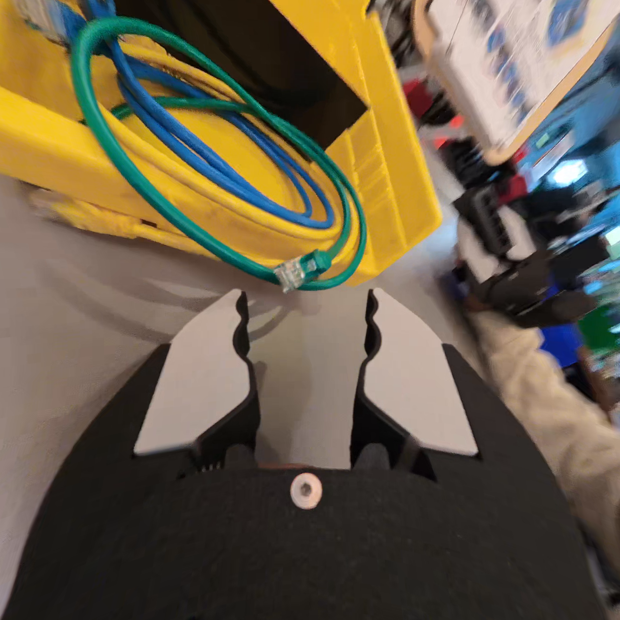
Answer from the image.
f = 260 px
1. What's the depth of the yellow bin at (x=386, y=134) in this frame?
roughly 208mm
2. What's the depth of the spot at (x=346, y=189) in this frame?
roughly 210mm
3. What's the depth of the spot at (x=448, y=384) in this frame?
roughly 75mm
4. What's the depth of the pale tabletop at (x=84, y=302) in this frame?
roughly 117mm
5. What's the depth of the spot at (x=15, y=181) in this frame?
roughly 116mm
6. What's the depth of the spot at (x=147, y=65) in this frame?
roughly 159mm
